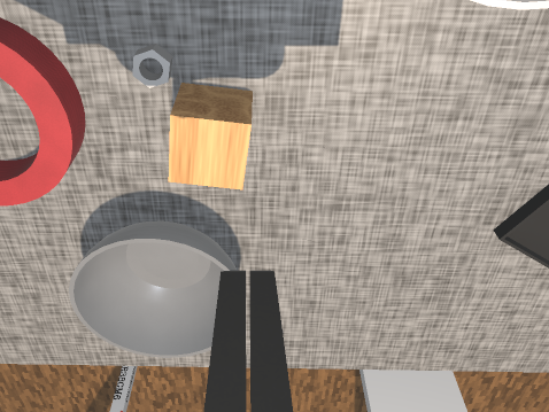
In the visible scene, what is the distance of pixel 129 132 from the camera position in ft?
0.922

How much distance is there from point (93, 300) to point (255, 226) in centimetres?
12.3

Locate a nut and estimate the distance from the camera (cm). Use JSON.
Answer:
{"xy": [145, 74], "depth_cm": 25.3}

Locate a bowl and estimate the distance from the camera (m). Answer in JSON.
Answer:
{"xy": [152, 289], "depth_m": 0.355}

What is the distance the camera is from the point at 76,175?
299 millimetres

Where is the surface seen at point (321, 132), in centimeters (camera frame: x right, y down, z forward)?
(2.8, -4.4, 28.5)

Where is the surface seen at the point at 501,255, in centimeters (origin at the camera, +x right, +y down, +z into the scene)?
(16.2, 3.5, 35.0)

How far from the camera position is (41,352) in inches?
16.22

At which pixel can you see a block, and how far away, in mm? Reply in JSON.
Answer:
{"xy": [209, 135], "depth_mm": 238}

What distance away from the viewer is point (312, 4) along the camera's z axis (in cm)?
23.8

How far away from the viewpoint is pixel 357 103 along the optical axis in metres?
0.274

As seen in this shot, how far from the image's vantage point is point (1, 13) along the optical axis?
23.6 centimetres

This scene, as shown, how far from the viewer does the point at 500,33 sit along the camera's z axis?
0.251 m

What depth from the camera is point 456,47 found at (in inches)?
10.04
